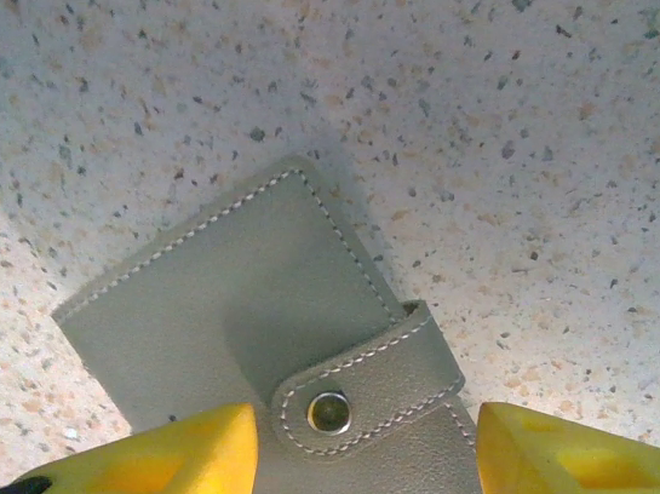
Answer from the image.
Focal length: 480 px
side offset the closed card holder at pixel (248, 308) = Left: 1.0 inches.
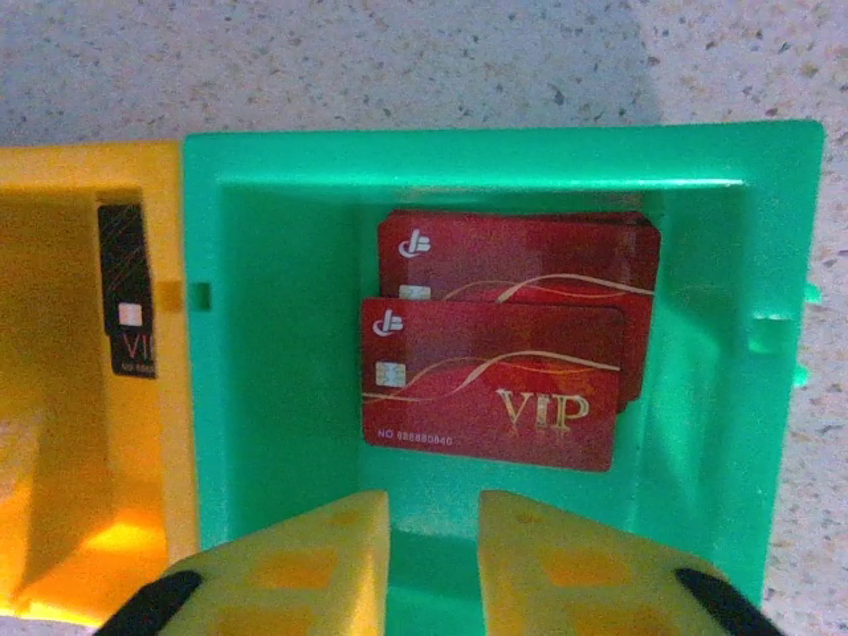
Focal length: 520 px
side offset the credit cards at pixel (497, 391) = Right: 0.9 inches.
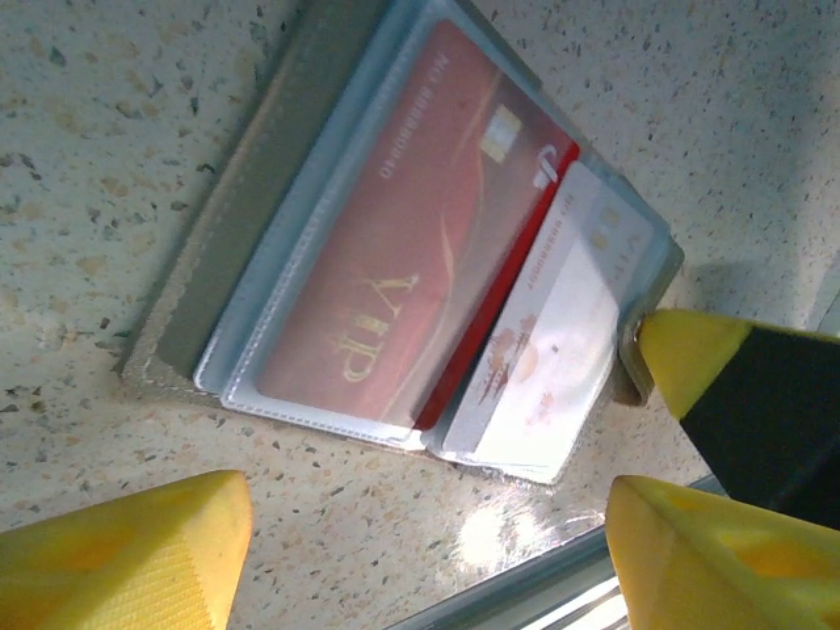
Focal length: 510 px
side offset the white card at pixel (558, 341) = Right: 1.6 inches.
